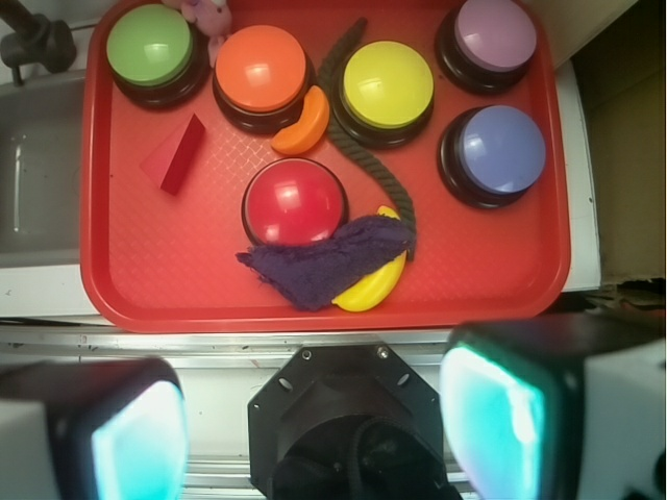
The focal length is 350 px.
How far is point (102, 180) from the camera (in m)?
0.284
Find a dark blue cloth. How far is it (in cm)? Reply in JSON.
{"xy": [324, 260], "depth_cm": 24.5}
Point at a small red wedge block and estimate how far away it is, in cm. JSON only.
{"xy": [175, 155], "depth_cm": 26.5}
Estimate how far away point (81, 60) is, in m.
0.302
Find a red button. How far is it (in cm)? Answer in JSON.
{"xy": [294, 201], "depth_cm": 25.4}
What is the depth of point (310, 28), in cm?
29.8
